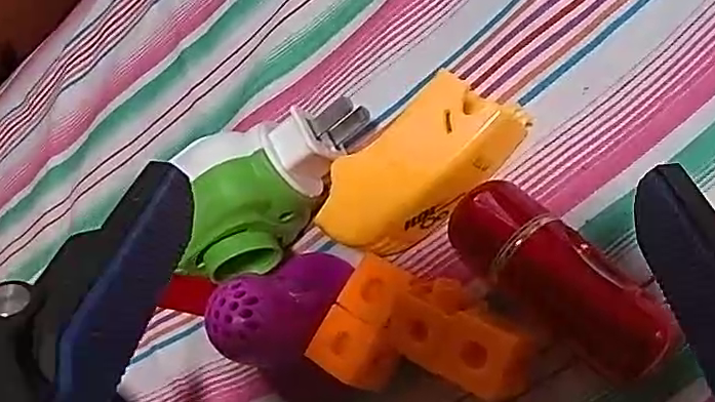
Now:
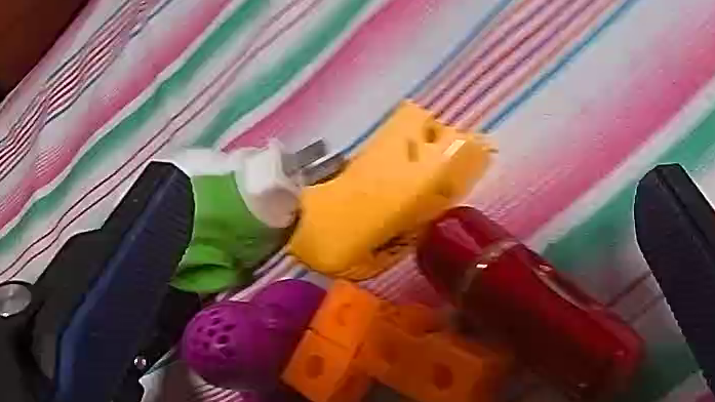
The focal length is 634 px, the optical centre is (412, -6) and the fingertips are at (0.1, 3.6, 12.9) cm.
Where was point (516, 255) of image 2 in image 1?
[554, 231]
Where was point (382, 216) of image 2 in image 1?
[414, 188]
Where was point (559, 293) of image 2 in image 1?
[597, 271]
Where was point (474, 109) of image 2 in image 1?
[512, 79]
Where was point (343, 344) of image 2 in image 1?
[369, 320]
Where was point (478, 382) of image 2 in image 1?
[512, 360]
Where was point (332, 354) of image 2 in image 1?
[358, 330]
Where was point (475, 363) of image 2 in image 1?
[509, 341]
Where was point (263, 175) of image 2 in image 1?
[293, 146]
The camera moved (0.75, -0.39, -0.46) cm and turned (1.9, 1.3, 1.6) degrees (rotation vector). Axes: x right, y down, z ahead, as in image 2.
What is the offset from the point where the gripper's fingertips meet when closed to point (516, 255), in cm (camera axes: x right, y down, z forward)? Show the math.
In image 1: (554, 231)
Lens distortion: too large to triangulate
Depth: about 15.4 cm
Right of the camera: about 2.7 cm
Down from the camera: about 6.8 cm
From the fingertips = (right, down, depth) - fingertips = (2.7, 6.8, 15.4) - (0.1, 3.6, 12.9) = (2.6, 3.2, 2.5) cm
Between the fingers? no
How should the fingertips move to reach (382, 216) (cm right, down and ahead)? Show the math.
In image 1: (414, 188)
Lens distortion: too large to triangulate
Depth: about 18.0 cm
Right of the camera: about -0.9 cm
Down from the camera: about 6.6 cm
From the fingertips = (right, down, depth) - fingertips = (-0.9, 6.6, 18.0) - (0.1, 3.6, 12.9) = (-1.0, 3.0, 5.1) cm
Between the fingers? no
